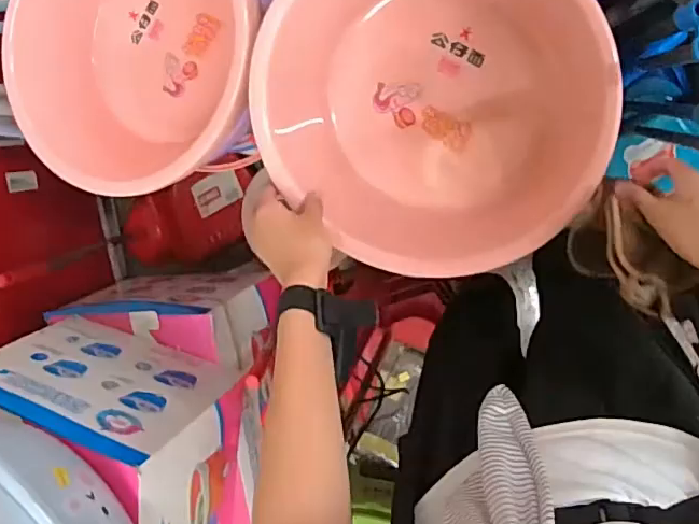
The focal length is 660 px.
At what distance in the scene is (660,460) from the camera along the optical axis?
41.7 centimetres

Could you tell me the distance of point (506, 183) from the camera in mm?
706

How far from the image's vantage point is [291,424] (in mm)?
431

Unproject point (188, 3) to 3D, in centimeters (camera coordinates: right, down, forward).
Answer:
(-20.3, -32.6, 77.0)

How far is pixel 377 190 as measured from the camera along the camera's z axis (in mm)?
733

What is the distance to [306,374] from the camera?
46.8 cm

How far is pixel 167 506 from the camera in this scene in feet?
2.404

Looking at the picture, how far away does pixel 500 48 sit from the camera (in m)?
0.680

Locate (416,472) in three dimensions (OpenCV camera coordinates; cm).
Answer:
(5.6, 17.9, 54.2)

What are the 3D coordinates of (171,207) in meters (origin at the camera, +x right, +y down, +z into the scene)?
(-0.401, -0.124, 1.448)

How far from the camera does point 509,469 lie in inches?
15.65

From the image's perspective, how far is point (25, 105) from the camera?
72.4 cm
